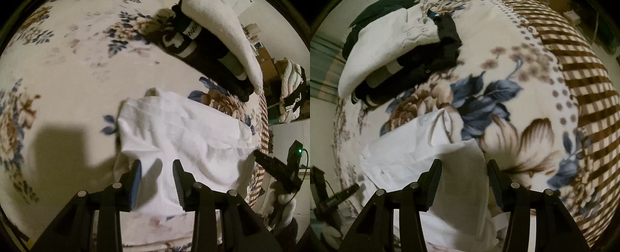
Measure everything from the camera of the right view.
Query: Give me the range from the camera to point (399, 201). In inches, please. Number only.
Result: 2.4
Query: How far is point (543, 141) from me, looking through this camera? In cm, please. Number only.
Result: 13.3
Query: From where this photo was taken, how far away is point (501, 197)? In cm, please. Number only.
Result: 6.9
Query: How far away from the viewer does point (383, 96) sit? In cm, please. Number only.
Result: 25.0
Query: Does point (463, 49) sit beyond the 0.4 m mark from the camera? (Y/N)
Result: N.
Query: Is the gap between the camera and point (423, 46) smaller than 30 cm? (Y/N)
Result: Y.
